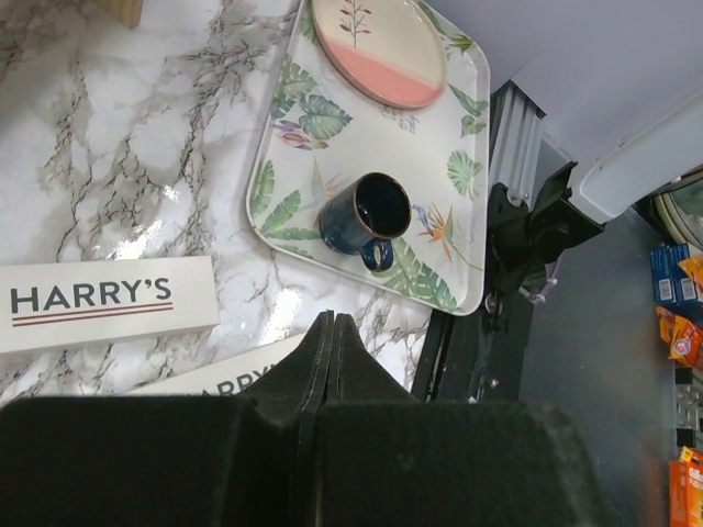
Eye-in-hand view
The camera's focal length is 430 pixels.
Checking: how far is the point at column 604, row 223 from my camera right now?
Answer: 17.8 inches
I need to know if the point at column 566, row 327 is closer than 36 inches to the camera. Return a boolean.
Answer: true
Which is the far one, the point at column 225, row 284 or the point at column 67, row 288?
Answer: the point at column 225, row 284
